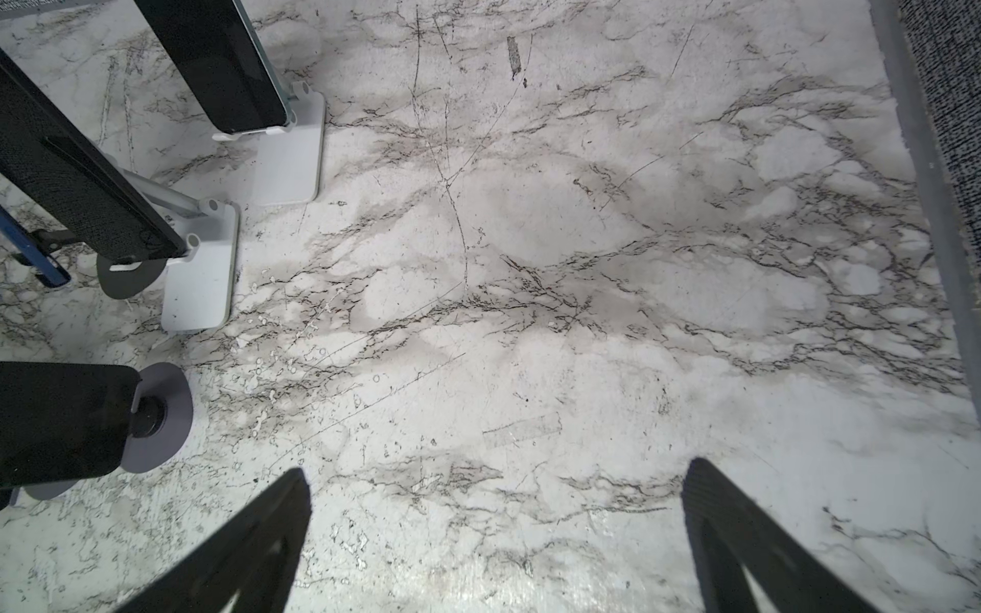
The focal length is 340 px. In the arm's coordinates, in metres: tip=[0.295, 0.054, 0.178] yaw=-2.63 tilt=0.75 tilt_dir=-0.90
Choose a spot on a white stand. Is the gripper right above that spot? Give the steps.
White stand: pixel (291, 147)
Spot straight below the gripper: (507, 429)
Offset right in the image ≈ -0.198 m
Offset up in the image ≈ 0.241 m
Image right, in the arm's axes = (cos(yaw), sin(yaw)) = (cos(-2.63), sin(-2.63)) = (-0.872, -0.490)
Image up, in the arm's axes = (-sin(yaw), cos(yaw)) = (0.490, -0.872)
Move = offset right * image right + offset up * image up = -0.198 * (-0.872, -0.490) + 0.241 * (0.490, -0.872) = (0.291, -0.113) m
Target = tip + move = (0.295, 0.054) + (0.291, -0.113) = (0.586, -0.059) m
Distance to move = sqrt(0.291^2 + (-0.113)^2) = 0.312 m
Lined up (within 0.02 m)? 0.312 >= 0.02, so no
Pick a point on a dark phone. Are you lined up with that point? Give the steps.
Dark phone: pixel (202, 30)
Spot straight below the gripper: (507, 429)
Offset right in the image ≈ -0.198 m
Offset up in the image ≈ 0.257 m
Image right, in the arm's axes = (cos(yaw), sin(yaw)) = (cos(-2.63), sin(-2.63)) = (-0.872, -0.490)
Image up, in the arm's axes = (-sin(yaw), cos(yaw)) = (0.490, -0.872)
Move = offset right * image right + offset up * image up = -0.198 * (-0.872, -0.490) + 0.257 * (0.490, -0.872) = (0.299, -0.127) m
Target = tip + move = (0.295, 0.054) + (0.299, -0.127) = (0.594, -0.073) m
Distance to move = sqrt(0.299^2 + (-0.127)^2) = 0.325 m
Lined up (within 0.02 m)? 0.325 >= 0.02, so no
